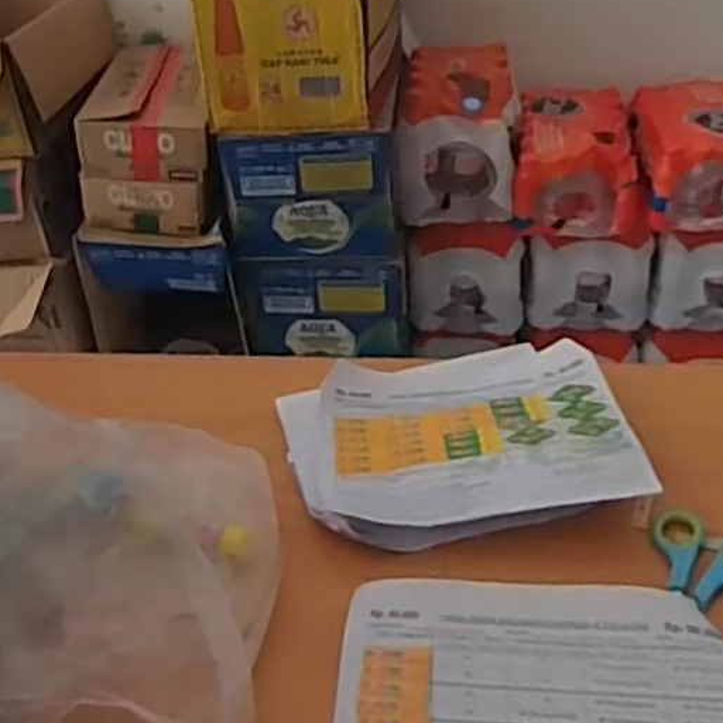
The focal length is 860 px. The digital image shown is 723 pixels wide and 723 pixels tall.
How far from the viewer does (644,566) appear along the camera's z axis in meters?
0.56

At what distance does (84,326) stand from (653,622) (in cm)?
122.2

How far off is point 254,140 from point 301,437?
0.77 m

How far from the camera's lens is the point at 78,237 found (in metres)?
1.39

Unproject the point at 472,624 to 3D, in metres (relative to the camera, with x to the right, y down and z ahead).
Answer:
(0.062, 0.151, 0.523)

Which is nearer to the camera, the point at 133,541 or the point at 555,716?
the point at 555,716

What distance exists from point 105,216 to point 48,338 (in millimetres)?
257

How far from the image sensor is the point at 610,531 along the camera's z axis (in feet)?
1.93

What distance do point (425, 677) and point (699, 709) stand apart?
13.9 cm

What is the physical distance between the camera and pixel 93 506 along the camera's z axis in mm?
519

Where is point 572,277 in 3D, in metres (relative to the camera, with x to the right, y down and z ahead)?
(0.359, -0.150, 1.511)

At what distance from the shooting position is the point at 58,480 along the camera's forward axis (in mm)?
510

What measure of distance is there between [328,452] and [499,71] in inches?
37.52

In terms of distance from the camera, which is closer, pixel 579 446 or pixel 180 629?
pixel 180 629

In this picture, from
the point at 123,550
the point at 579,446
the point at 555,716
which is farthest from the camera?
the point at 579,446

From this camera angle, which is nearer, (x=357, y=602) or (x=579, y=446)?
(x=357, y=602)

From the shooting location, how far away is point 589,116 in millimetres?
1432

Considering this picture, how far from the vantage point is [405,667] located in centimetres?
50.8

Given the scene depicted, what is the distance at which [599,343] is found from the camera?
5.179 feet

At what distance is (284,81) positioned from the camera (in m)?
1.23

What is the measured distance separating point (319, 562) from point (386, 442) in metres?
0.10

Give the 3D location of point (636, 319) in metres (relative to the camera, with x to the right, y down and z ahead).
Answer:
(0.472, -0.079, 1.544)

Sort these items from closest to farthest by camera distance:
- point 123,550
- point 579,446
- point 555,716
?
point 555,716, point 123,550, point 579,446
